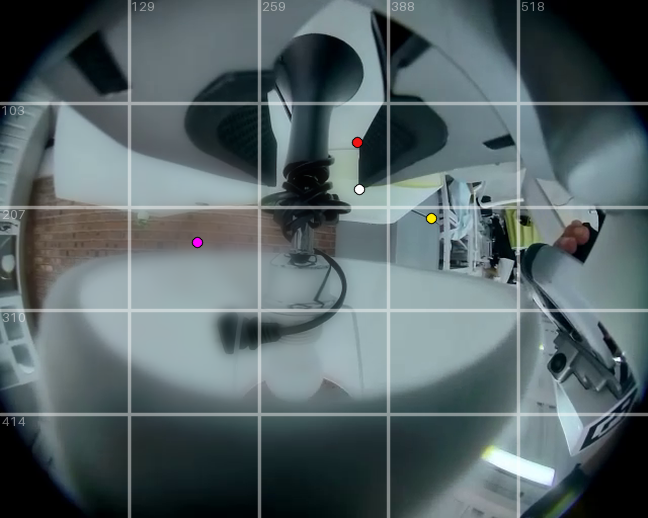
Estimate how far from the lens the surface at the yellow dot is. 80.9 cm
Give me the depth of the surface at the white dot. 26.7 cm
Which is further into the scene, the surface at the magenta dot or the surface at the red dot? The surface at the magenta dot
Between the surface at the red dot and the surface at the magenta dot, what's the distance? 97.0 cm
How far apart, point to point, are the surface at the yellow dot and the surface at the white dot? 82.5 cm
